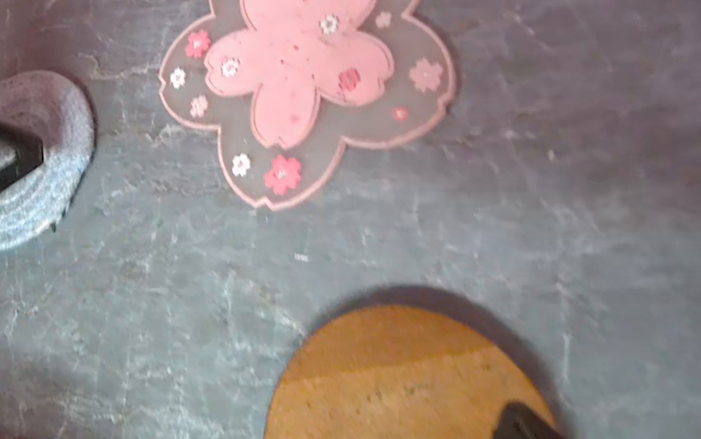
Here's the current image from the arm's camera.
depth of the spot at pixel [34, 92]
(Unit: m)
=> 0.294 m
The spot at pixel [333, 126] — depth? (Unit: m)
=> 0.264 m
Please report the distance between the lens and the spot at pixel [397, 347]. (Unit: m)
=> 0.233 m
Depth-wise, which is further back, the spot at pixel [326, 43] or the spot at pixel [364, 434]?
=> the spot at pixel [326, 43]
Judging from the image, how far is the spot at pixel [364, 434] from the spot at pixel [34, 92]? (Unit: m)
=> 0.254 m
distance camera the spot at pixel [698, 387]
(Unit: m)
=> 0.227 m
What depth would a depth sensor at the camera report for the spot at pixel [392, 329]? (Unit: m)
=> 0.234 m
